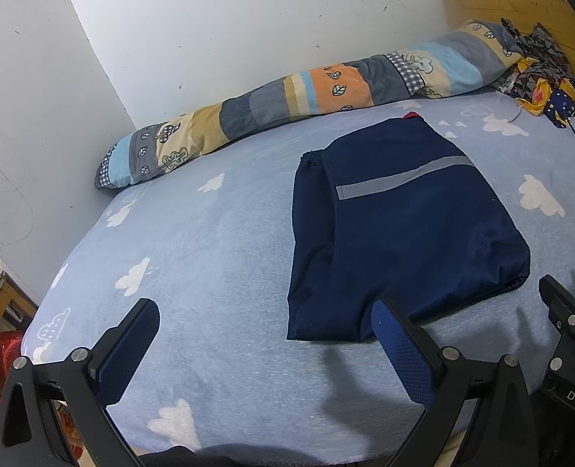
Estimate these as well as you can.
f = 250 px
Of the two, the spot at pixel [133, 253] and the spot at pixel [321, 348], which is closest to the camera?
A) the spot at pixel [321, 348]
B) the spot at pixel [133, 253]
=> A
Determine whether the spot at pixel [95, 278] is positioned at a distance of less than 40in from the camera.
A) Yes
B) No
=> A
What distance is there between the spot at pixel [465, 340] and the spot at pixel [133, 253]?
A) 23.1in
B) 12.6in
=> A
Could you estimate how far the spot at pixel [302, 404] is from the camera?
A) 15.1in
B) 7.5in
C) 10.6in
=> B
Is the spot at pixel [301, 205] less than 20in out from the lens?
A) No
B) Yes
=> B
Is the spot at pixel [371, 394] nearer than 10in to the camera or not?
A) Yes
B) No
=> A
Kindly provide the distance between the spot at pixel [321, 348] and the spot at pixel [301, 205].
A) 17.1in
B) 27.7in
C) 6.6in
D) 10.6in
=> C
